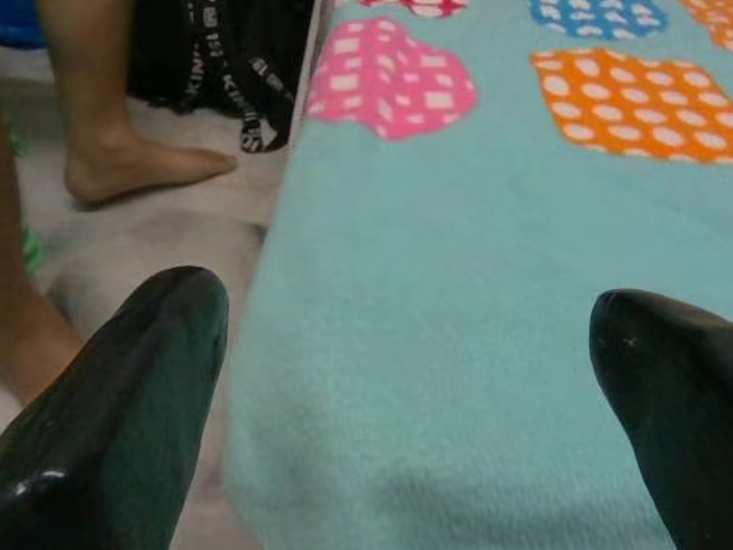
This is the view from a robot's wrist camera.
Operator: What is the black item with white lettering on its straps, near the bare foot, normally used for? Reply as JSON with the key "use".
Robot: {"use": "carrying belongings"}
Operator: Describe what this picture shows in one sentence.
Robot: Two dark gripper fingers reach over a light teal cloth with pink, orange, blue and red patterned patches, while a person's bare legs and a black bag with lettered straps are visible on the left.
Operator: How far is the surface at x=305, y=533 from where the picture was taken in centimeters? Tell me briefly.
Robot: Depth: 20.3 cm.
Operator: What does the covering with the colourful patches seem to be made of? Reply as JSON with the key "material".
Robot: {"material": "fabric"}
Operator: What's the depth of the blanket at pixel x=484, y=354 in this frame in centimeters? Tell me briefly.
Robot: Looks like 23.3 cm.
